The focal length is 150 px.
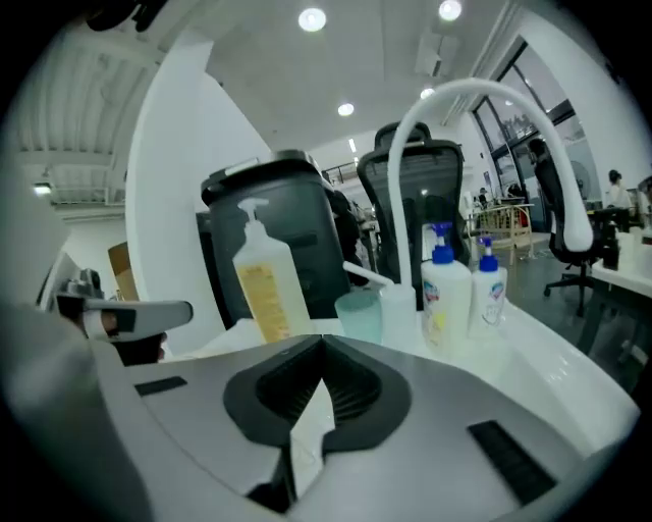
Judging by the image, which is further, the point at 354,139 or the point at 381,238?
the point at 354,139

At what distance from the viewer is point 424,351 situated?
209 millimetres

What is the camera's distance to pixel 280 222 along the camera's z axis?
0.524 meters

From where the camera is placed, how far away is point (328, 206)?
0.589 meters

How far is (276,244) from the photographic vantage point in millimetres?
255

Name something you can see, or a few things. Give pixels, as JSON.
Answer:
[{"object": "thin pale sheet", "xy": [305, 433]}]

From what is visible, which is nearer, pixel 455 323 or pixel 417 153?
pixel 455 323

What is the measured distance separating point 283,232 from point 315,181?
232mm

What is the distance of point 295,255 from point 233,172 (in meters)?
0.368

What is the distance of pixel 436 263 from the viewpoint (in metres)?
0.190

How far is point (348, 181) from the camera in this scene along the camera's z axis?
503.1 cm

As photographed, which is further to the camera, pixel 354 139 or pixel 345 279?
pixel 354 139

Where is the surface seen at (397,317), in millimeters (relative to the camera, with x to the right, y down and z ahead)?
(109, 89, 213)

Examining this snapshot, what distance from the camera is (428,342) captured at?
0.208 metres

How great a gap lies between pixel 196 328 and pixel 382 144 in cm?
109.4

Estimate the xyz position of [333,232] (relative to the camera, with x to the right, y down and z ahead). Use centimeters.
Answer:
(2.8, -9.9, 57.9)

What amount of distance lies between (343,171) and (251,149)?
3.724m

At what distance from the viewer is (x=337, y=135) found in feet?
14.433
